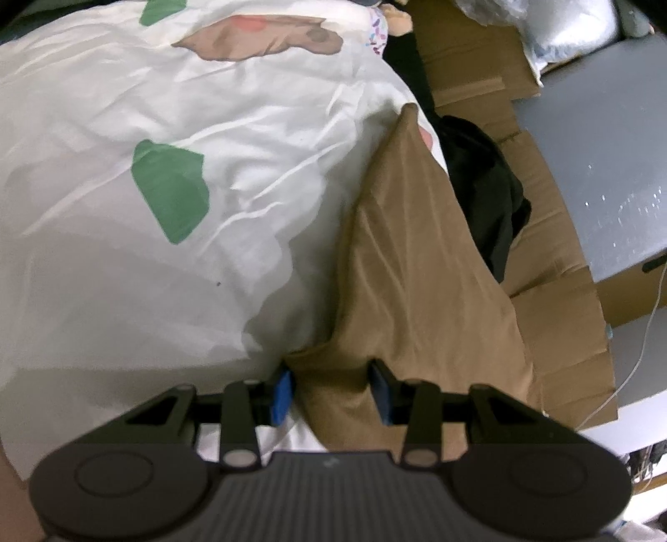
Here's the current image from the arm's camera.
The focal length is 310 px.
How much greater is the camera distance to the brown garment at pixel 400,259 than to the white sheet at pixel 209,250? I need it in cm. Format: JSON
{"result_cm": 9.0}
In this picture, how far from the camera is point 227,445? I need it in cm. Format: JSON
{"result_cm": 6.4}
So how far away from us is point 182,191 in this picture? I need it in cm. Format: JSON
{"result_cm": 14.2}
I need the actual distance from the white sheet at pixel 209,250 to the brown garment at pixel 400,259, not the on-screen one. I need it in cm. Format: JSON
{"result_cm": 14.5}
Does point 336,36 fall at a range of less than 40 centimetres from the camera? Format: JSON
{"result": true}
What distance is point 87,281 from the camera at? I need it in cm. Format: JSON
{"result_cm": 9.8}
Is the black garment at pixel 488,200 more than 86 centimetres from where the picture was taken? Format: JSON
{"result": false}
